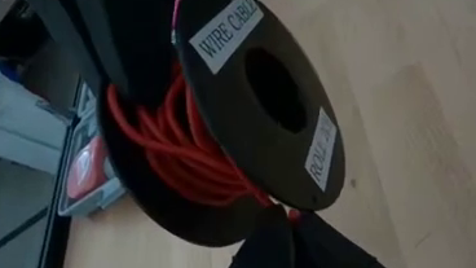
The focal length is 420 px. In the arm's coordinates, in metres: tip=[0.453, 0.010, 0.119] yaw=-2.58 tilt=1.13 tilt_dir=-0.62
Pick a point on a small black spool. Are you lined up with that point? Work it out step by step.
Small black spool: pixel (261, 139)
Going straight down, the gripper lands at: (298, 228)
Error right in the image ≈ 0.006 m, after correcting for the viewing angle (in raw pixels, the point is left of the landing spot)
Error up in the image ≈ 0.013 m
Image right, in the arm's axes = (cos(yaw), sin(yaw)) = (cos(-2.58), sin(-2.58)) = (-0.846, -0.533)
Image up, in the arm's axes = (-sin(yaw), cos(yaw)) = (0.533, -0.846)
Move = error right × image right + error up × image up = 0.006 × (-0.846, -0.533) + 0.013 × (0.533, -0.846) = (0.002, -0.014) m
Goal = tip + move = (0.453, 0.010) + (0.002, -0.014) = (0.455, -0.004) m
Distance to move = √(0.002² + (-0.014)²) = 0.014 m
Lined up (within 0.02 m)? 0.014 < 0.02, so yes
